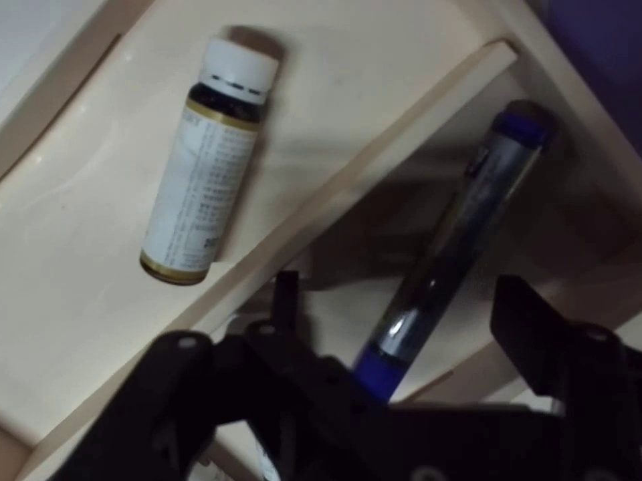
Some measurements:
### How far back from the lens is the spot at 551,98? Answer in cm. Just the number.
15.5

### depth of the white-capped bottle at 199,166
Answer in cm. Just the number.
14.8

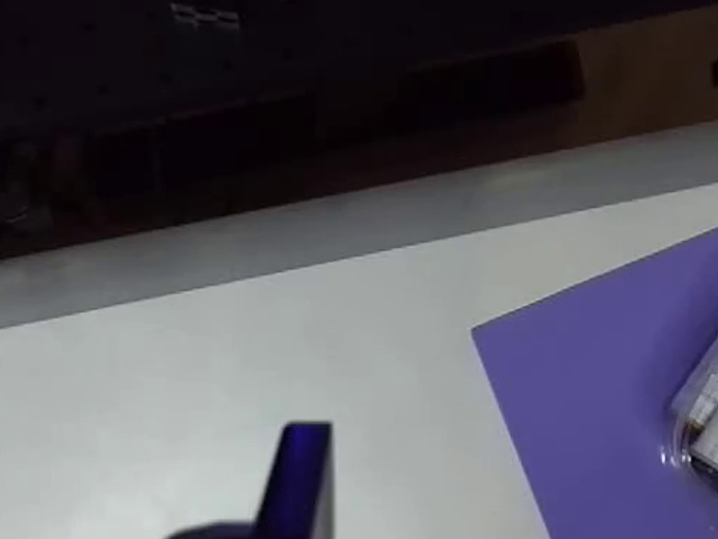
### How far back from the lens is the spot at 688,101? Answer in cm. Just the number.
135.0

### depth of the spot at 682,274
Answer in cm. Just the number.
57.1

